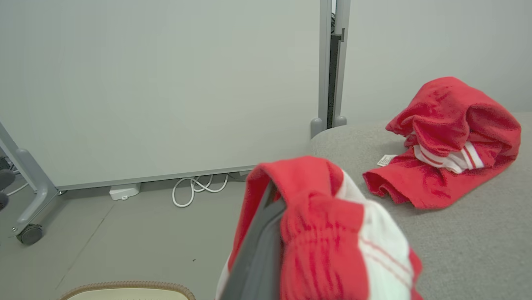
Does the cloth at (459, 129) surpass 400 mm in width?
No.

